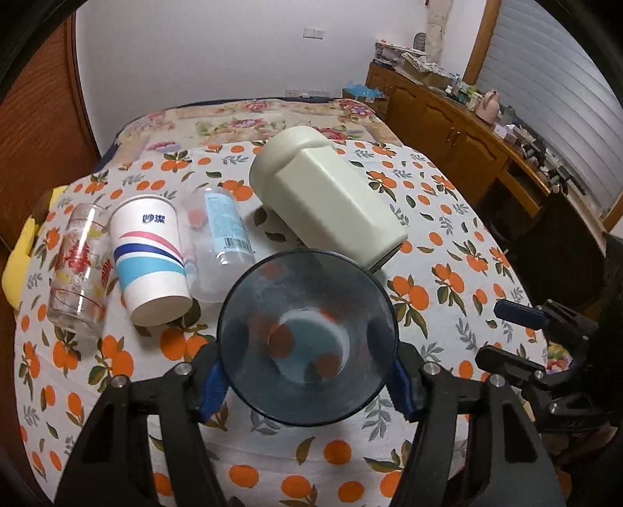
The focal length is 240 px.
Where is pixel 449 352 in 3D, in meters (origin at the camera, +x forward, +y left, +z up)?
(0.189, -0.134, -0.090)

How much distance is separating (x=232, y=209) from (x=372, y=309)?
13.7 centimetres

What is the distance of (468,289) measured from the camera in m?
0.236

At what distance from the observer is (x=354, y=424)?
0.146 m

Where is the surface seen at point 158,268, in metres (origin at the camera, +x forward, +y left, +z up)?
(0.138, 0.101, -0.006)

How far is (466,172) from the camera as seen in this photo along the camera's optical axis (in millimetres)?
1159

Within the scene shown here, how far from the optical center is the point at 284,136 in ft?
0.608

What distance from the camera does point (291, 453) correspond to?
12.7 cm

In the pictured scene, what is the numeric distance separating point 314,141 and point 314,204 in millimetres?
62

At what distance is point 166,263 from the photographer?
5.66 inches

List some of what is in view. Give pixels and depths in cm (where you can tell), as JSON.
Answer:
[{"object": "paper cup", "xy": [149, 257], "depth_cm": 13.7}, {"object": "dark blue see-through cup", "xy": [307, 335]}, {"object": "large cream jar", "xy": [326, 198], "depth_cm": 17.4}, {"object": "wooden cabinet", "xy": [467, 148], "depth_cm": 109.5}, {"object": "printed glass", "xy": [80, 268]}, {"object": "clear bottle", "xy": [221, 238]}]

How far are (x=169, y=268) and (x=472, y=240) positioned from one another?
364 mm

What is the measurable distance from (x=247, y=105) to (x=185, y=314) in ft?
4.117

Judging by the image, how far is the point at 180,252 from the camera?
0.162m

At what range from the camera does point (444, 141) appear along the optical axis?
124.6cm

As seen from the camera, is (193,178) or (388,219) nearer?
(388,219)

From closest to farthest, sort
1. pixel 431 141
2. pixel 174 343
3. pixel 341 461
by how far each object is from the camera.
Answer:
pixel 341 461 → pixel 174 343 → pixel 431 141

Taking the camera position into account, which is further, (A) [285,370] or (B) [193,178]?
(B) [193,178]
